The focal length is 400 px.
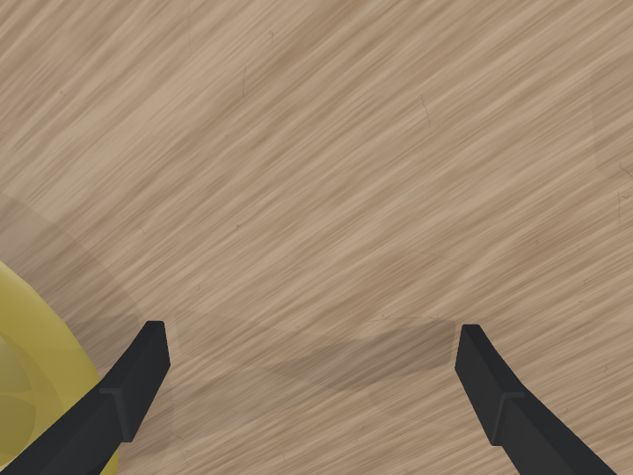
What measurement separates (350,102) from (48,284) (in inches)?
4.43

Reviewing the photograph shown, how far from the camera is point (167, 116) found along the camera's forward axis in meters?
0.11

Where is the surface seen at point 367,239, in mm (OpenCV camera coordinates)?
(15, 1, 121)

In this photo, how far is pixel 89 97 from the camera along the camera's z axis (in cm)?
10.9

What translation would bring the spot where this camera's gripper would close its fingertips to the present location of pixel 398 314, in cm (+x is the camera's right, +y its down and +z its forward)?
(2.8, -1.0, 0.2)

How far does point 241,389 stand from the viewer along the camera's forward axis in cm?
14.5

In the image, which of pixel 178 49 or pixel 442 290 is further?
pixel 442 290

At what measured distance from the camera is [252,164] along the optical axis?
0.374 feet

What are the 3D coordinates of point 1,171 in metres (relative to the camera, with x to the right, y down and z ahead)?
(-0.093, -0.019, 0.117)

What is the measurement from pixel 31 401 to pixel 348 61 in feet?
0.52

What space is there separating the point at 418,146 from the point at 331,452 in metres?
0.12

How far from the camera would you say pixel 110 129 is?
11.2 cm

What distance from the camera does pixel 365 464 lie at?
157 mm

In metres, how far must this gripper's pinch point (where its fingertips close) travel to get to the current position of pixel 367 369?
0.02

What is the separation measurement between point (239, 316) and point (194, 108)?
67 mm

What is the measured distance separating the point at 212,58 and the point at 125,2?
24mm

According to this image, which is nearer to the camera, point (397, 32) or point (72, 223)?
point (397, 32)

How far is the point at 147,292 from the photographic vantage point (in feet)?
0.43

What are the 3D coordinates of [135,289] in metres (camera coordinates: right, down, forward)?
(-0.059, 0.017, 0.131)

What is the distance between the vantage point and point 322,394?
144mm

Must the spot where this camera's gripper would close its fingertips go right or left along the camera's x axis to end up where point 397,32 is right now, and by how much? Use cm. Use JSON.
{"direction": "right", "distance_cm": 2.2}

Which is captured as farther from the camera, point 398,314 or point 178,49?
point 398,314

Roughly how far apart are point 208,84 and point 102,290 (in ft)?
0.25

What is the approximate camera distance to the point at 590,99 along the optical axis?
105 millimetres
